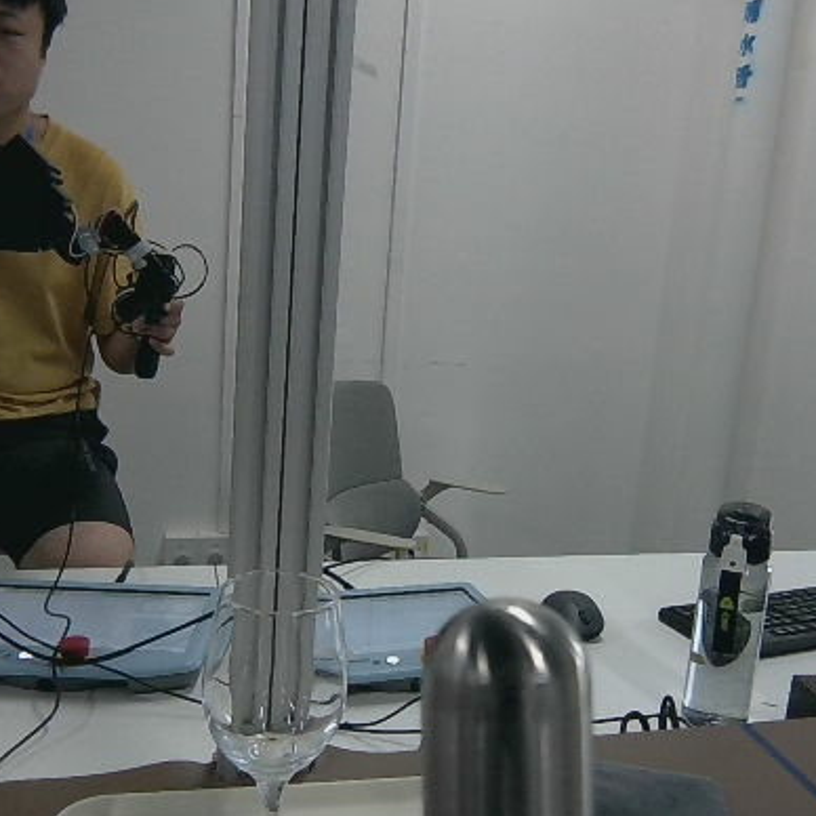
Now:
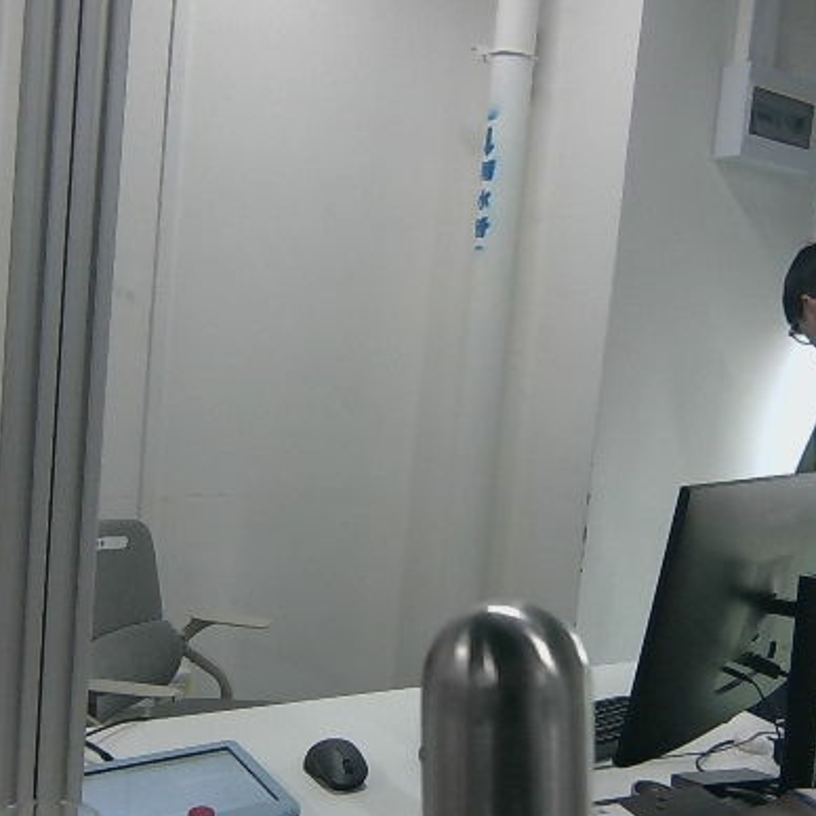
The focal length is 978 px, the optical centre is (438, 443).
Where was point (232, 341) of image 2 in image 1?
[474, 206]
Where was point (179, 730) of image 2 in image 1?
[417, 571]
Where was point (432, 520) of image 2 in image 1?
[674, 397]
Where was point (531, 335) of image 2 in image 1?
[796, 195]
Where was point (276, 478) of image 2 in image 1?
[514, 348]
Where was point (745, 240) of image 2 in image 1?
out of view
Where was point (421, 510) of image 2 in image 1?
[663, 386]
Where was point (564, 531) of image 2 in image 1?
out of view
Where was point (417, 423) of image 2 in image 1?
[663, 295]
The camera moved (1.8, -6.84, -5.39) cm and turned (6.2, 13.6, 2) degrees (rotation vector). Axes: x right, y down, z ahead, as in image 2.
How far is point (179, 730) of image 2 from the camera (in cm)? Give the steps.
Match in image 1: (417, 571)
Lens distortion: small
Without the rotation = (417, 571) rotated by (-6.2, -13.6, -2) degrees = (183, 692)
Shift in y = 692 − 730 = -38 px
Pixels from centre = 692 − 443 = 249 px
Depth = (focal length × move down − pixels from centre × move ahead) / shift = (978 × (-6.84) − 249 × (-5.39)) / (-38) = (-6689.52 − (-1342.11)) / (-38) = -5347.41 / (-38) = 140.7 cm
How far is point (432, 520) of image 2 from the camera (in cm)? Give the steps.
Match in image 1: (674, 397)
Lens distortion: small
Without the rotation = (674, 397) rotated by (-6.2, -13.6, -2) degrees = (437, 499)
Shift in y = 499 − 520 = -21 px
Pixels from centre = 499 − 443 = 56 px
Depth = (focal length × move down − pixels from centre × move ahead) / shift = (978 × (-6.84) − 56 × (-5.39)) / (-21) = (-6689.52 − (-301.84)) / (-21) = -6387.68 / (-21) = 304.2 cm
